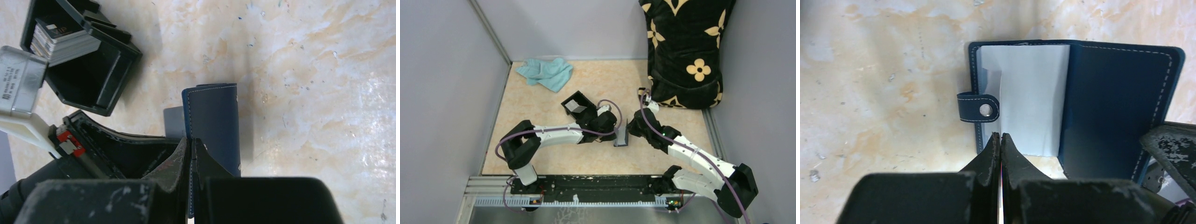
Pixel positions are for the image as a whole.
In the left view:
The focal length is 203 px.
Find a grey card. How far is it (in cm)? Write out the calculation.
Pixel: (174, 122)
Edges: (173, 107), (175, 137)
Size in pixels = sqrt((175 - 173)^2 + (137 - 107)^2) = 30 px
Actual size ≈ 3.2 cm
Distance from the camera = focal length * actual size / size in pixels = 203 * 3.2 / 30 = 21.7 cm
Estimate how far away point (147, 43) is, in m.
0.300
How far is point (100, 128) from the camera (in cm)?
15.9
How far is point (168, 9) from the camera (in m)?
0.276
